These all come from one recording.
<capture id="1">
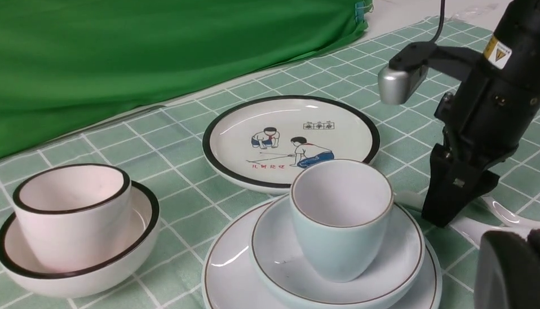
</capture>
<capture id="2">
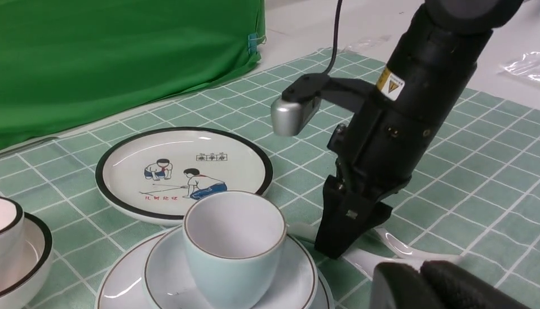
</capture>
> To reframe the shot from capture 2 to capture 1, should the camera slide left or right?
left
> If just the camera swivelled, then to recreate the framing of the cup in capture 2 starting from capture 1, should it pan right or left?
right
